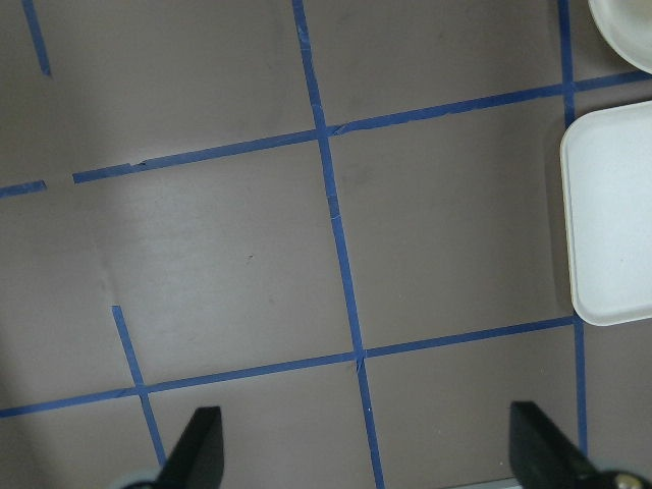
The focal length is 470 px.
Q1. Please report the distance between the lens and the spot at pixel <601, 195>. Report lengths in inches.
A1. 19 in

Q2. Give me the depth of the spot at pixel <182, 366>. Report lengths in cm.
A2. 52 cm

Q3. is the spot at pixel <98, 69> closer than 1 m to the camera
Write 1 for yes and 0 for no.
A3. 1

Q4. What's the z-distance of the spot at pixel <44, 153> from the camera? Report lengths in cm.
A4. 46 cm

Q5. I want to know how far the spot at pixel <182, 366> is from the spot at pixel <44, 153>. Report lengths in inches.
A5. 10 in

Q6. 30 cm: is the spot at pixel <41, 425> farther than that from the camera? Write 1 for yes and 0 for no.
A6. 1

